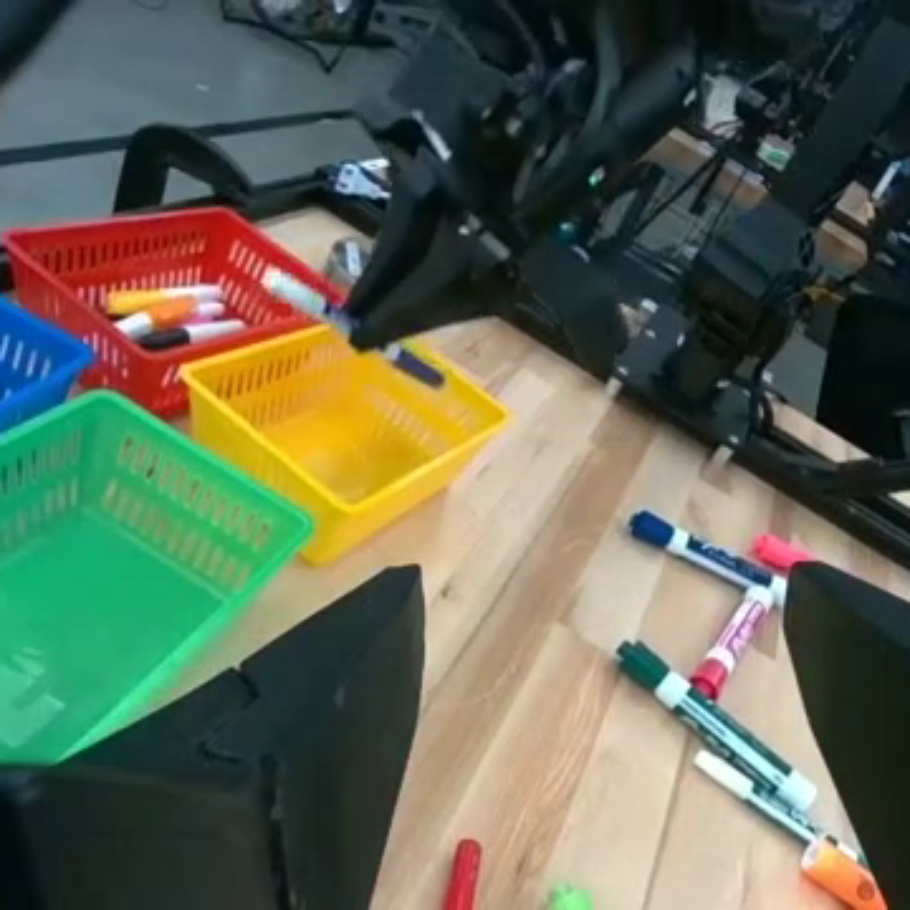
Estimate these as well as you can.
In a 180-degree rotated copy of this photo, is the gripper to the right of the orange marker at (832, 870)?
yes
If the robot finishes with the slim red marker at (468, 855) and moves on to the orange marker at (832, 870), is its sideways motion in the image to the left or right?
right
